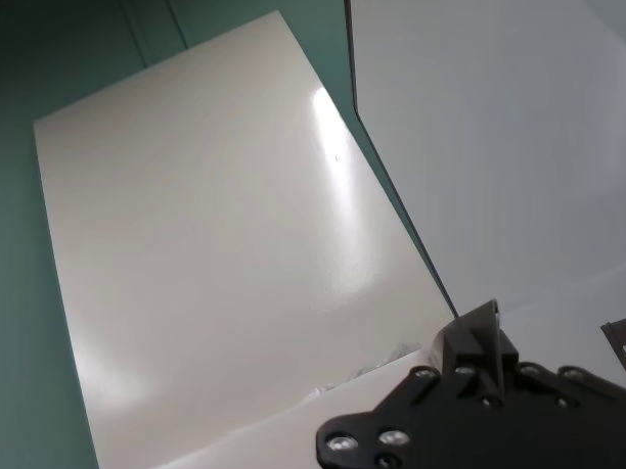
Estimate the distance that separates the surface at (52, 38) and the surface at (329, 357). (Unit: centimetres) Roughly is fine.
Approx. 139 centimetres.

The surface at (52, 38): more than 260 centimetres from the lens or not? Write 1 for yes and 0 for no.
0

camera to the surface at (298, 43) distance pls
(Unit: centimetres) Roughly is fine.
Approx. 172 centimetres.

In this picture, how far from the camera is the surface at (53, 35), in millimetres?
Approx. 1969 millimetres.

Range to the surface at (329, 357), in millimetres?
Approx. 1285 millimetres.

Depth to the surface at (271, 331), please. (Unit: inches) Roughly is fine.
Approx. 53 inches.

